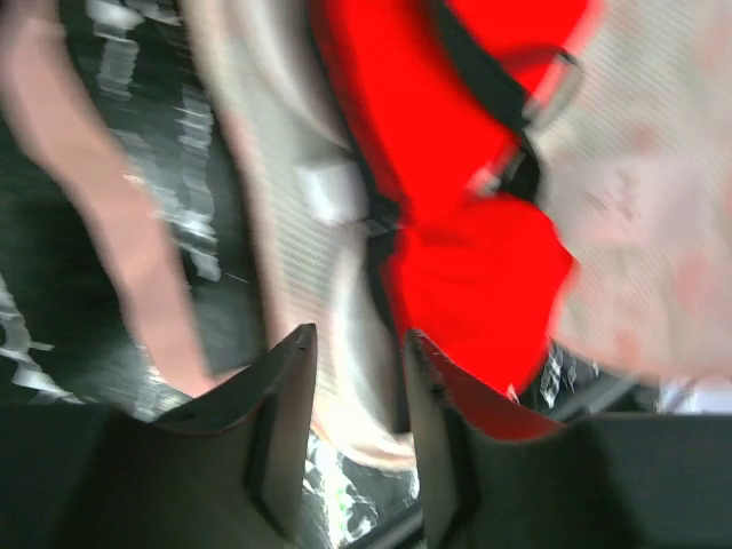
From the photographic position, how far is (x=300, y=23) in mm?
151

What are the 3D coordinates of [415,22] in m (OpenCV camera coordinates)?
(0.017, -0.091, 0.157)

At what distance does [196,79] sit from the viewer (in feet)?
0.511

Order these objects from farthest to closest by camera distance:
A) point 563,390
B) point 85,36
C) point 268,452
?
point 563,390, point 85,36, point 268,452

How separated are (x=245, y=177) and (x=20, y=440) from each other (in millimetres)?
152

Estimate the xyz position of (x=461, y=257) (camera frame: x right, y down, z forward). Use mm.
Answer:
(43, -9, 203)

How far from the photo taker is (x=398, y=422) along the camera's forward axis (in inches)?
8.36

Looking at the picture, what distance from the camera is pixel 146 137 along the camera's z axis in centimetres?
15.0

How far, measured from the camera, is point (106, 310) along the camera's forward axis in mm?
153

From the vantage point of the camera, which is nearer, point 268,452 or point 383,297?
point 268,452

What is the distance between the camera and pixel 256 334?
0.192 metres

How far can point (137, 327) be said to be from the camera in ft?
0.528

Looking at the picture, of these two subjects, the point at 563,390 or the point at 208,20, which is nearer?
the point at 208,20

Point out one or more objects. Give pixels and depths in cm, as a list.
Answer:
- bra (480, 229): 20.5 cm

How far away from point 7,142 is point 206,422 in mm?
116

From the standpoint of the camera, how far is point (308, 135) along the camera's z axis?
0.167m

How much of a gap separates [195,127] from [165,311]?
0.223 ft

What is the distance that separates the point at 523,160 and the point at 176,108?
0.154 m
